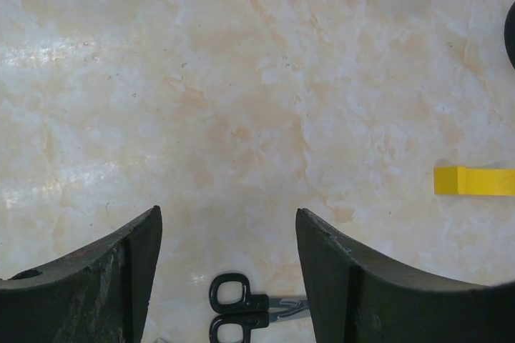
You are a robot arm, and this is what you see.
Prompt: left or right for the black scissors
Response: Right.

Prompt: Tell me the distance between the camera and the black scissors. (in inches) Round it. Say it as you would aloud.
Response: Ten inches.

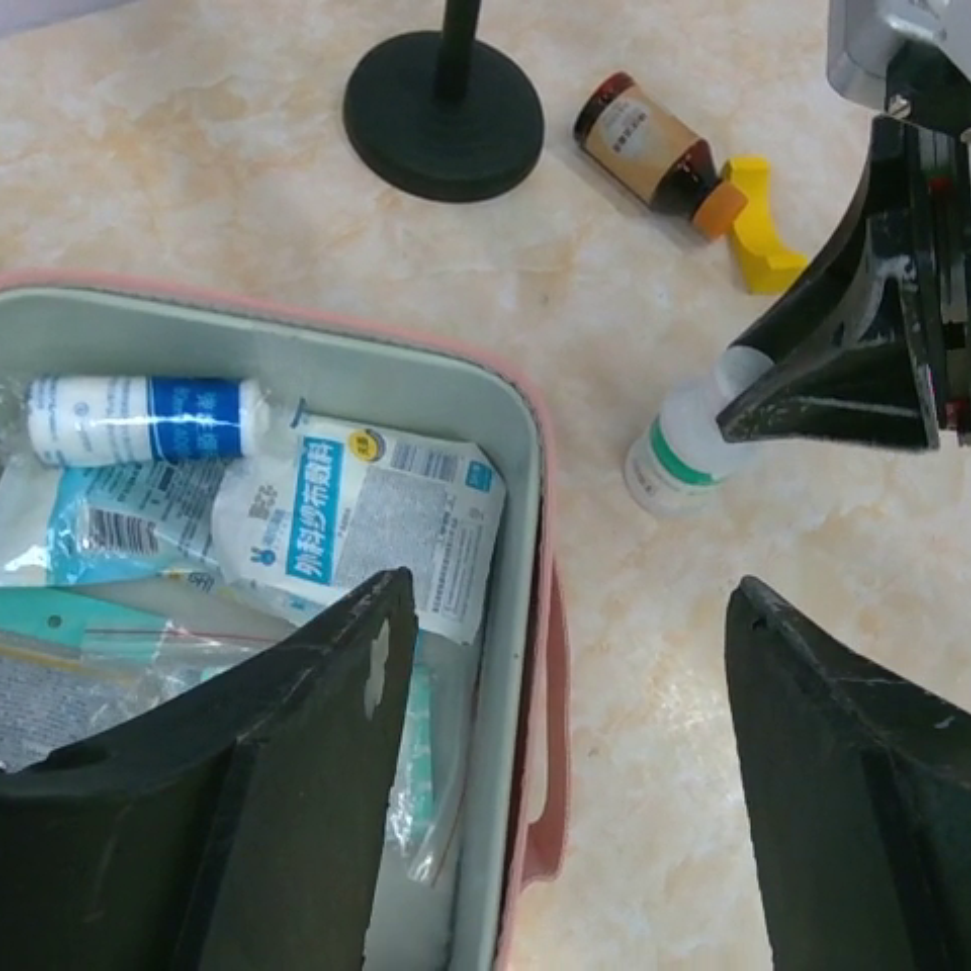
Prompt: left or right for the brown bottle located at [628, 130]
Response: Right.

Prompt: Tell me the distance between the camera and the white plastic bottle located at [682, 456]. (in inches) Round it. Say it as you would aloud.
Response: Fifteen inches.

